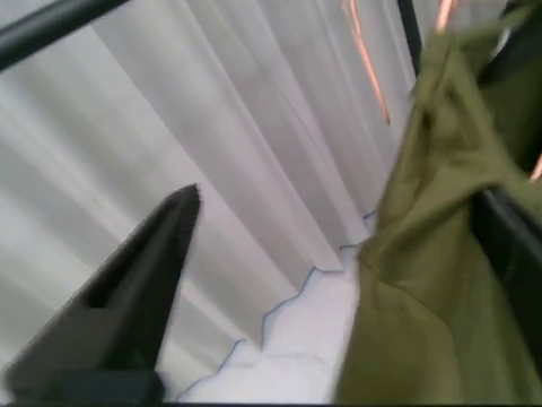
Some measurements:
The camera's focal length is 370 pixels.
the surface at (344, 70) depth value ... 1.2 m.
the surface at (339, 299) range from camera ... 1.3 m.
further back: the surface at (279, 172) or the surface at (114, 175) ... The surface at (279, 172).
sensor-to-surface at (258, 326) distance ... 1.4 m.
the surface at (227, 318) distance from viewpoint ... 1.3 m.
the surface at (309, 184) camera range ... 1.3 m.
